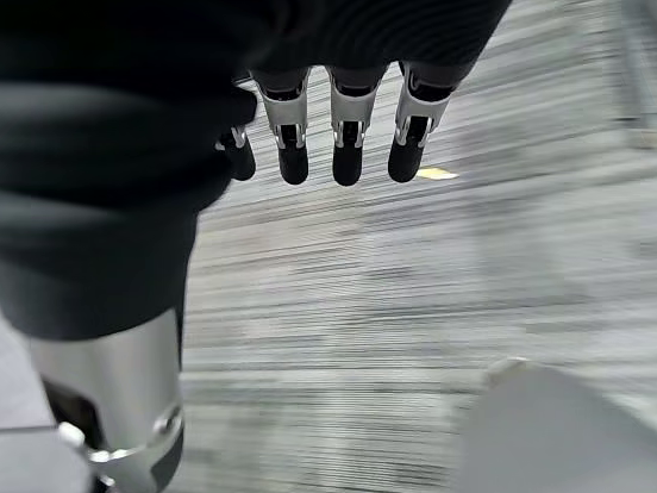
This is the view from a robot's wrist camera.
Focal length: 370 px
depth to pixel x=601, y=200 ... 0.65 m
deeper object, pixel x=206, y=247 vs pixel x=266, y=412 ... Pixel x=206, y=247
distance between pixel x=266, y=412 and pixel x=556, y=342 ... 0.51 m
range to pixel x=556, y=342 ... 0.60 m
